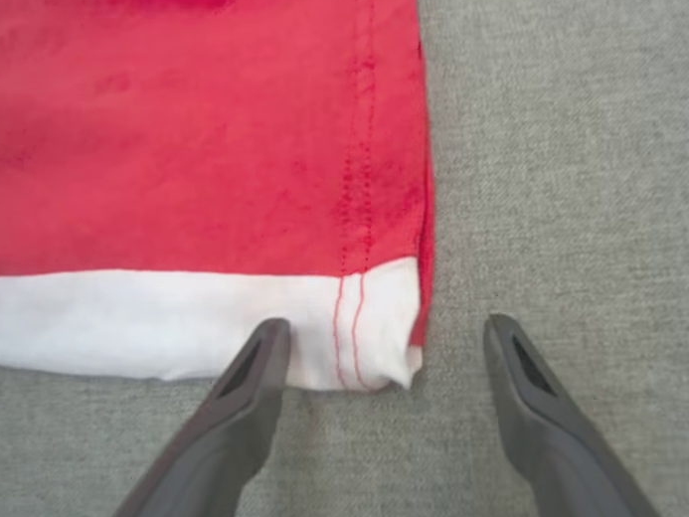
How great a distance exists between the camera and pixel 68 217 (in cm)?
14.2

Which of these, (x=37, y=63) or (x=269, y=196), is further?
(x=37, y=63)

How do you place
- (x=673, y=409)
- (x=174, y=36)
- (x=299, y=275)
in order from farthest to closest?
(x=174, y=36) → (x=299, y=275) → (x=673, y=409)

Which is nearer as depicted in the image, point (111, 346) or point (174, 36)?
point (111, 346)

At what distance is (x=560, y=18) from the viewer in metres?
0.13

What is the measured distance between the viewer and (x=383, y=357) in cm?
10.4

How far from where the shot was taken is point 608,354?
0.319 feet

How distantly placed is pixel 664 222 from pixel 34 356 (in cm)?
15.9

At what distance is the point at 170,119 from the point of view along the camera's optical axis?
0.15 meters

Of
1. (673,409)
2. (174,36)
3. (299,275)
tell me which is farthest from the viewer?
(174,36)

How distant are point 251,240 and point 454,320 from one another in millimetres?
55

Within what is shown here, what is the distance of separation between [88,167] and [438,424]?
11.9 centimetres

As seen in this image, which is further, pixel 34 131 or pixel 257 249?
pixel 34 131

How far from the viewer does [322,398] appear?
0.11 metres

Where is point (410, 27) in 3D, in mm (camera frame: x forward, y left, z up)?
(138, -18, 62)

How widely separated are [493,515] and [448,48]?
0.378 feet

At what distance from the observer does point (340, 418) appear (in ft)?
0.36

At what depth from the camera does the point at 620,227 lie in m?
0.10

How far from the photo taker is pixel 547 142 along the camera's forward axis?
11.3 centimetres

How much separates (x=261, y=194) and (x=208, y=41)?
0.177ft

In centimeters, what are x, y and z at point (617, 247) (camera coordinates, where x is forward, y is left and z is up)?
(10.4, -6.1, 0.3)

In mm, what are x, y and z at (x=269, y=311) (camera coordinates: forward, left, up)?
(118, 17, -13)

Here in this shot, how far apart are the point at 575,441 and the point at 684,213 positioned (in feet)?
0.21
